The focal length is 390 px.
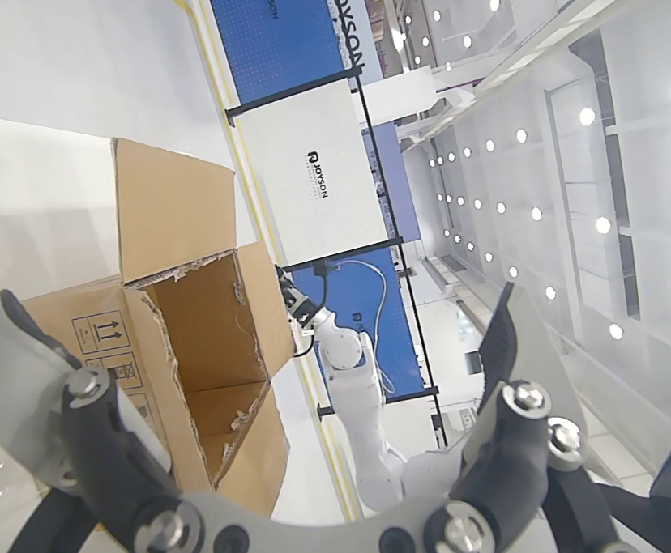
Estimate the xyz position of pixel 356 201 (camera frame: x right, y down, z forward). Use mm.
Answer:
(168, -617, 3190)

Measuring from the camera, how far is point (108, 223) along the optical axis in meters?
0.551

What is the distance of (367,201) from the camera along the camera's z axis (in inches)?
125.53

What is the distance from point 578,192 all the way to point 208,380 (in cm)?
607.0

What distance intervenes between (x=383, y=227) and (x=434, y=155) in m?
4.853

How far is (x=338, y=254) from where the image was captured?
3.350 m

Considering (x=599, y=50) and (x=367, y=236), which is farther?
(x=599, y=50)

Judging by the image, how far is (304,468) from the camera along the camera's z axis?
10.241 feet

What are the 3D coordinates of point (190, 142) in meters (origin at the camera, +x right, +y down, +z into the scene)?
(-0.900, -0.833, 2.339)

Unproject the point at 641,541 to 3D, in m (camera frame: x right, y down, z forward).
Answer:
(0.384, 0.332, 0.473)

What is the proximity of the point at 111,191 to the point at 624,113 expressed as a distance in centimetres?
566.4

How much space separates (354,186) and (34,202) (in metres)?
2.849

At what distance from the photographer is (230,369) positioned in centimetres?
63.5

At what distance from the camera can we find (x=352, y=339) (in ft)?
2.644

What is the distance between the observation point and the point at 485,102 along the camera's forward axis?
22.344 feet

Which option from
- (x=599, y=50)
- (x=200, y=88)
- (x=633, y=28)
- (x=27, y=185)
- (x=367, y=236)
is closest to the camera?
(x=27, y=185)

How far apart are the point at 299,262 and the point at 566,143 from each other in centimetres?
437.9

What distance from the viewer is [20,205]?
406 mm

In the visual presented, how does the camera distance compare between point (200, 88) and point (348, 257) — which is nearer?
point (200, 88)

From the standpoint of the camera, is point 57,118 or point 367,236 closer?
point 57,118

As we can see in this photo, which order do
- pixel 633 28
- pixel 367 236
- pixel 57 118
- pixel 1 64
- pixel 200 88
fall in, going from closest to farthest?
pixel 1 64
pixel 57 118
pixel 200 88
pixel 367 236
pixel 633 28

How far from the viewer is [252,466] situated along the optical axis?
0.477 m

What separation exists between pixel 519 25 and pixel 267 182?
4258 millimetres
